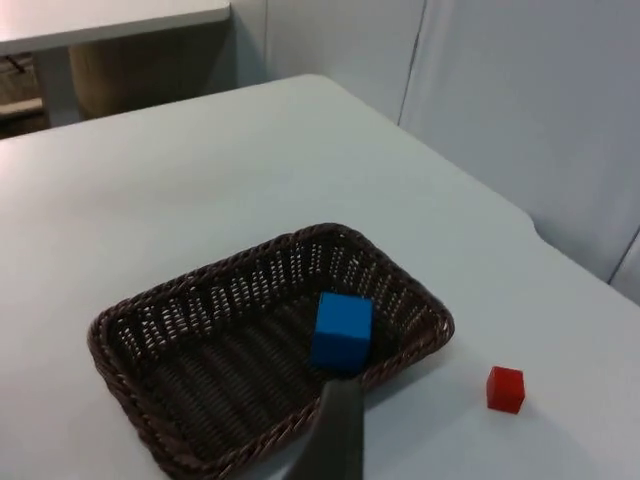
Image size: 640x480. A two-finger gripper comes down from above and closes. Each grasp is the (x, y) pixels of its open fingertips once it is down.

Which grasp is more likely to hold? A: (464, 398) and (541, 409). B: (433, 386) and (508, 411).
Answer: A

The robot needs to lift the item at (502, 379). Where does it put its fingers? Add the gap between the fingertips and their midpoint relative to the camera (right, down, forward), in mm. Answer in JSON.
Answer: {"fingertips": [[475, 389], [527, 400]], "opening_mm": 50, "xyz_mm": [174, 132, 585]}

